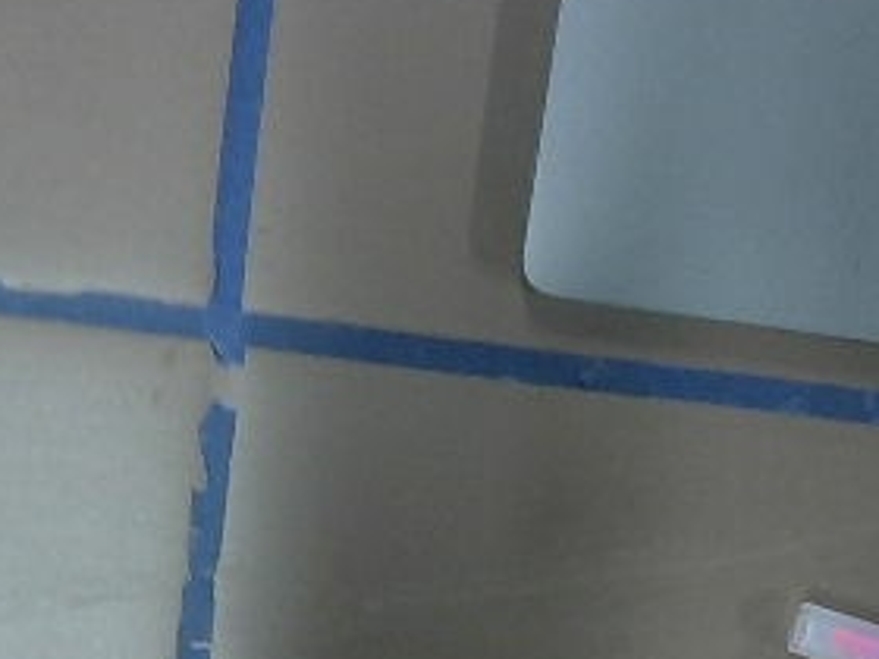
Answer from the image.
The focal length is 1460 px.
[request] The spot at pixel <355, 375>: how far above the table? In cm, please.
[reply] 0.0 cm
